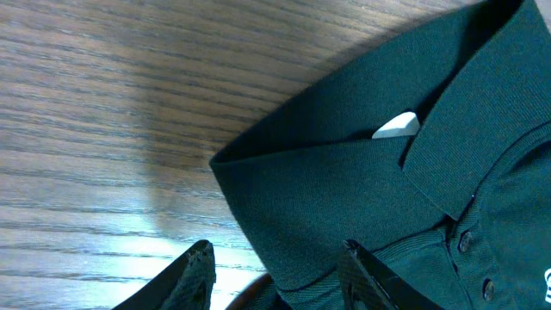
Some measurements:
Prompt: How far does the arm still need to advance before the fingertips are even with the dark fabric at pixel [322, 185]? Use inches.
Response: approx. 1.8 inches

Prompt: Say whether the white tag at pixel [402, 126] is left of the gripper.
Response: no

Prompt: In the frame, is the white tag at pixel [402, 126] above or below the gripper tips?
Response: above

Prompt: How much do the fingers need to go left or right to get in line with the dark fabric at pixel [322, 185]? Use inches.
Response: right: 0.9 inches

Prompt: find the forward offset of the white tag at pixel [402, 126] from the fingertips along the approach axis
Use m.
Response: approx. 0.072 meters

